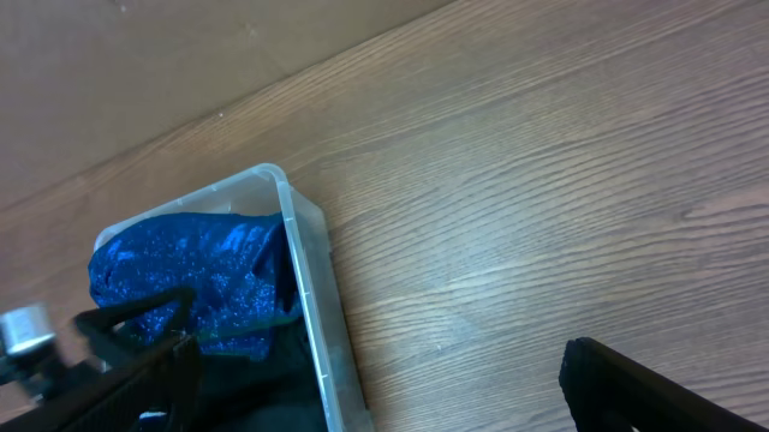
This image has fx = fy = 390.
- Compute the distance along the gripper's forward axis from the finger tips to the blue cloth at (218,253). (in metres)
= 0.285
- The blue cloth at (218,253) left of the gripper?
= Yes
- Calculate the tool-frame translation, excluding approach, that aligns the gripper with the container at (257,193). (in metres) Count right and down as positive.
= [-0.151, 0.101]
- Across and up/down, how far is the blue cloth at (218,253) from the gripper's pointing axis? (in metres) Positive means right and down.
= [-0.175, 0.138]
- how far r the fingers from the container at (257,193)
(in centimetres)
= 40.6
